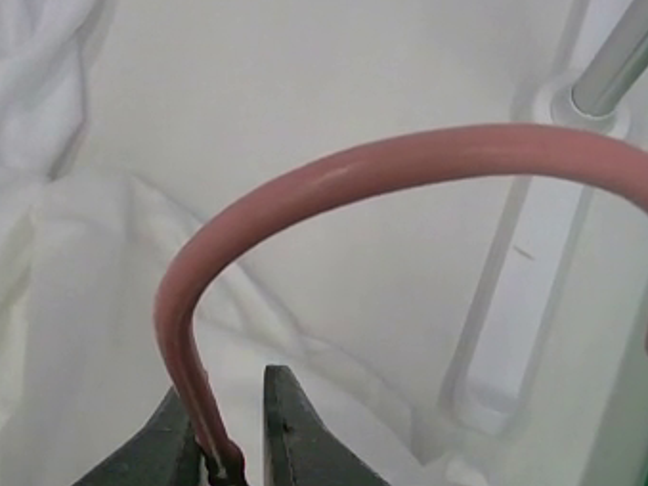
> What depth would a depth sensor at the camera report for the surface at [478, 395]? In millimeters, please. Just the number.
389
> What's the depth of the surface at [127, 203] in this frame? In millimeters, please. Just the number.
421
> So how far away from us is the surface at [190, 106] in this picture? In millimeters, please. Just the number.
445
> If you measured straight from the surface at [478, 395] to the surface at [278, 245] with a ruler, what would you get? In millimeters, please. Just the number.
135
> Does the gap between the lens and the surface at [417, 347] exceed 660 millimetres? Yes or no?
no
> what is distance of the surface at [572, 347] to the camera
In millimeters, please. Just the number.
423
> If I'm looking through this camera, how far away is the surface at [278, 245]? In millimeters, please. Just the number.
426
